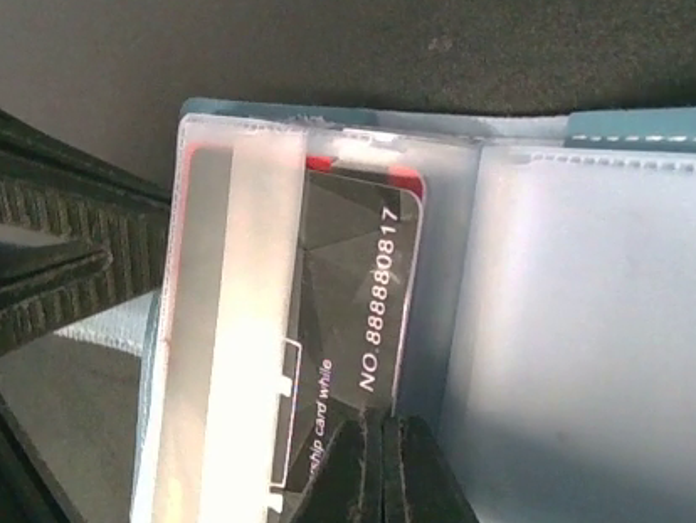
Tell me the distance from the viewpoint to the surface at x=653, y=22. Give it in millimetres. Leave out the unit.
83
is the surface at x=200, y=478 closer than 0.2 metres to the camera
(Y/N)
Y
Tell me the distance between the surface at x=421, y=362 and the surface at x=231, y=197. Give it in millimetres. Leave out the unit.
44
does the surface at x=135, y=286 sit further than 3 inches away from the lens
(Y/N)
Y
